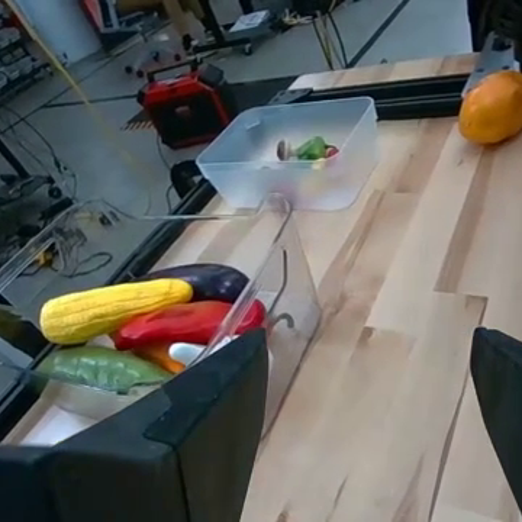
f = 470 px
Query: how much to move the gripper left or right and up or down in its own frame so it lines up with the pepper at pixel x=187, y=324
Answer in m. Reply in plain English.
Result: To line the gripper up with the pepper at pixel x=187, y=324 in its own frame, it should move 0.120 metres left and 0.110 metres down.
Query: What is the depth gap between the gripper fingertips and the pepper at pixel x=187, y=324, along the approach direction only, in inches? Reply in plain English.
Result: Moving straight along its axis, the tool tip reaches the level of the pepper at pixel x=187, y=324 after 9.0 inches.
